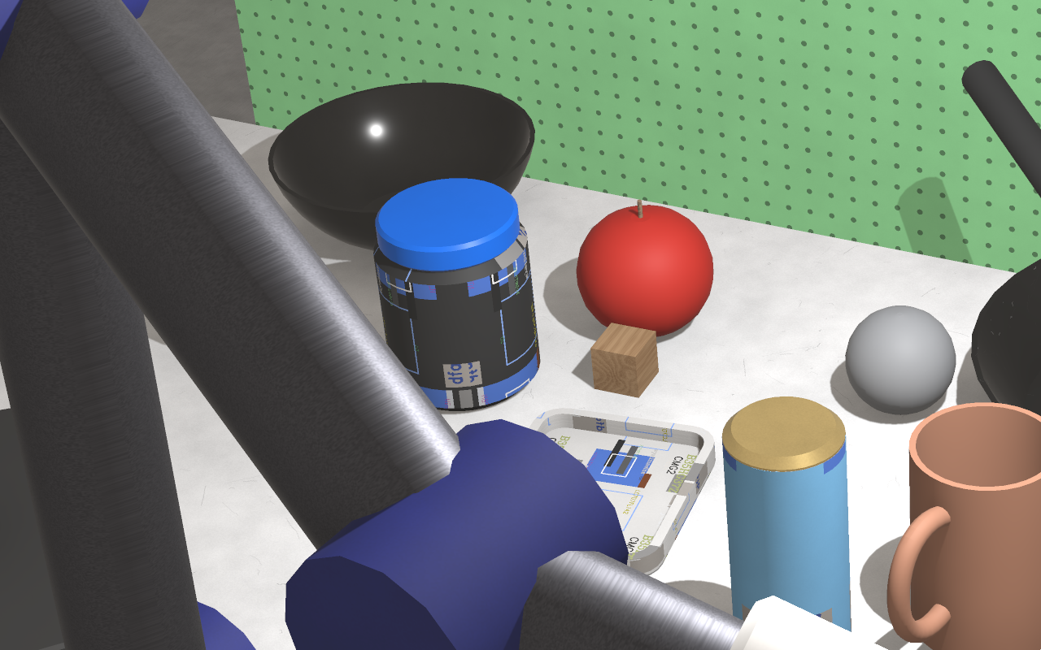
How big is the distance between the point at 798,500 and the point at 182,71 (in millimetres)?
2933

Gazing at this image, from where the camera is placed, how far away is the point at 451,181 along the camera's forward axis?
4.423 ft

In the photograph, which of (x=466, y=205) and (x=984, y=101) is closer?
(x=466, y=205)

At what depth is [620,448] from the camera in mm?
1300

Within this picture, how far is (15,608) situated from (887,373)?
451 mm

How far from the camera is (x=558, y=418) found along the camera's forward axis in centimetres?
131.7

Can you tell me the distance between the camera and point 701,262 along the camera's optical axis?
1.360 metres

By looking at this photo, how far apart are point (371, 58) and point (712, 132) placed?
0.307 m

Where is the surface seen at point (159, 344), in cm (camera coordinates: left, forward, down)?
(20.6, 143.3, 1.1)

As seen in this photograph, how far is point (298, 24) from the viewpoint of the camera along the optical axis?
2057 millimetres

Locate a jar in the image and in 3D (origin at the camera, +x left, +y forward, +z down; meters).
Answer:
[458,292], at (0.032, 1.300, -0.017)

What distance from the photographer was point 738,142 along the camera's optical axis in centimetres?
189.6

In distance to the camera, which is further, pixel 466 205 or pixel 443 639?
pixel 466 205

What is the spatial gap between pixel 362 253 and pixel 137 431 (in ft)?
2.369

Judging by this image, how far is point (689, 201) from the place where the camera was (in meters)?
1.949

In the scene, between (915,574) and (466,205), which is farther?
(466,205)

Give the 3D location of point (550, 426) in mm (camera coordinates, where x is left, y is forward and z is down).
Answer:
(-16, 1318, 53)

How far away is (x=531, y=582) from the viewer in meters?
0.614

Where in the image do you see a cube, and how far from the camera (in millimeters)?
(625, 360), 1333 millimeters
